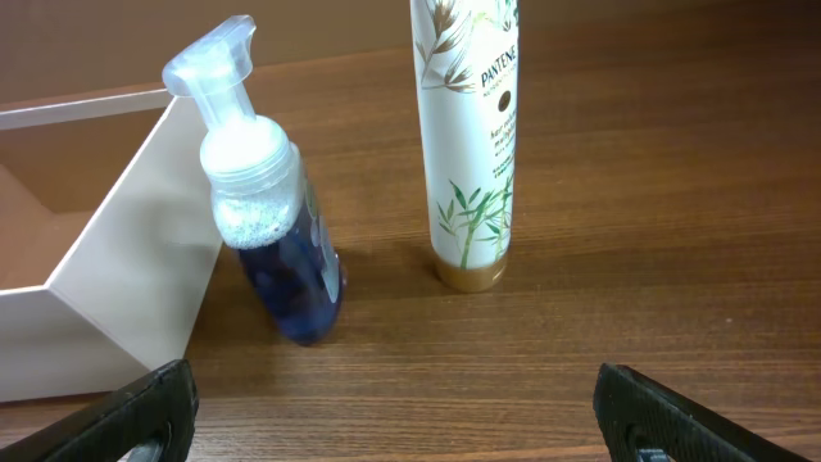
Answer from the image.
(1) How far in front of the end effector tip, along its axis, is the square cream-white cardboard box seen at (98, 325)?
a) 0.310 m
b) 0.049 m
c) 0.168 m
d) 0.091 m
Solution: d)
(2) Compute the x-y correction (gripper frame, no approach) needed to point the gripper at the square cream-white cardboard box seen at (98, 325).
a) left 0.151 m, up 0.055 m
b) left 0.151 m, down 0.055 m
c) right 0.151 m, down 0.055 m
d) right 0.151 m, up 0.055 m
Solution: b)
